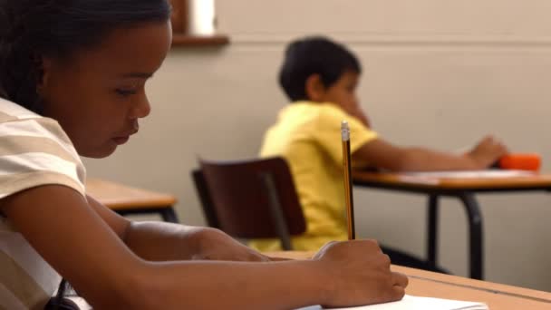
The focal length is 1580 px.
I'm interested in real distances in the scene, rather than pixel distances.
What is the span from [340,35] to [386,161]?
4.41ft

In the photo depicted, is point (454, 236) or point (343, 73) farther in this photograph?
point (454, 236)

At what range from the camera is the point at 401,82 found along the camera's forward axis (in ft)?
22.6

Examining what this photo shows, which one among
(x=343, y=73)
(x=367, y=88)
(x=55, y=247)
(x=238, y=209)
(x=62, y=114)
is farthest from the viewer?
(x=367, y=88)

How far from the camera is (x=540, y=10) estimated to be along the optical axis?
7.36 m

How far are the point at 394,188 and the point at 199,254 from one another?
122 inches

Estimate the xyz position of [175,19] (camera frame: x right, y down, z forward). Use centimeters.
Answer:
(-40, -54, 626)

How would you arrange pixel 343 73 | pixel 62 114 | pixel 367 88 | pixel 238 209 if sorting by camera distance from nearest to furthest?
pixel 62 114 → pixel 238 209 → pixel 343 73 → pixel 367 88

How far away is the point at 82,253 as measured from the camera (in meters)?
1.51

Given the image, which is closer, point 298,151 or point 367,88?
point 298,151

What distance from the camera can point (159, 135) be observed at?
6.05m

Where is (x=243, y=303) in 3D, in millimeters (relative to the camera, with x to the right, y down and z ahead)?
(-32, 149, 1593)

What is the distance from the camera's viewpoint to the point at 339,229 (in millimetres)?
5165

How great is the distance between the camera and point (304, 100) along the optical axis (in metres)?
5.85

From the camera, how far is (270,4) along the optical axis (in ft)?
20.9

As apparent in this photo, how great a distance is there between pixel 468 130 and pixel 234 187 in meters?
2.87

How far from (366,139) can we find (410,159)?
231mm

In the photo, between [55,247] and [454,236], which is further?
[454,236]

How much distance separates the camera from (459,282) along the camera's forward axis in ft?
6.89

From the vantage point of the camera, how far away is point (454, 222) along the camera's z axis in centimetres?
727

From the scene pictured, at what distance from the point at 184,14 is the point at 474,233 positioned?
199 cm

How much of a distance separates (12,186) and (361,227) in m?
5.41

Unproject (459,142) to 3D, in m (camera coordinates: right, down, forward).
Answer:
(0.84, -0.06, 7.20)
